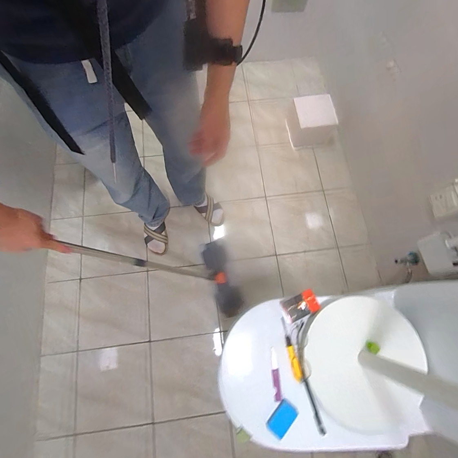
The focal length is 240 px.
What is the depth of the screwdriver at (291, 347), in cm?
60.0
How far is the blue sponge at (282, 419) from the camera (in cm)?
56.3
